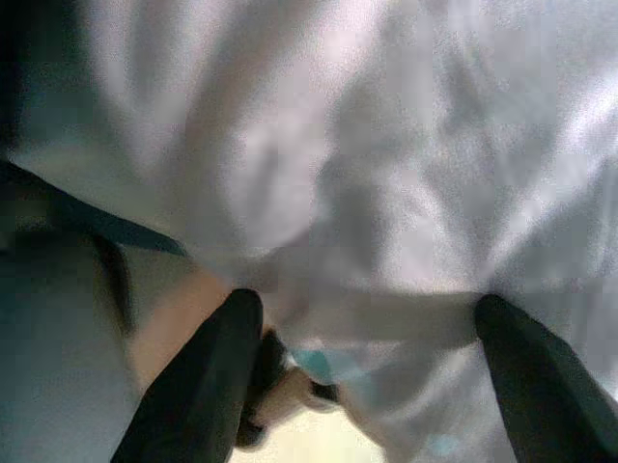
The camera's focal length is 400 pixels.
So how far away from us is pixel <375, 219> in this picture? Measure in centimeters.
around 9.3 centimeters

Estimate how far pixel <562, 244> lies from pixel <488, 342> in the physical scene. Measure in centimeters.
around 3.0 centimeters

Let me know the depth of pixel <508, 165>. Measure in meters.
around 0.084 meters

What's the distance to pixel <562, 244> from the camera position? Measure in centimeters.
around 9.2 centimeters

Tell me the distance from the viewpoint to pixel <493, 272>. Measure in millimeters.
around 94 millimeters

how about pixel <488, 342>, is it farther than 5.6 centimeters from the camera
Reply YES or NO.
YES

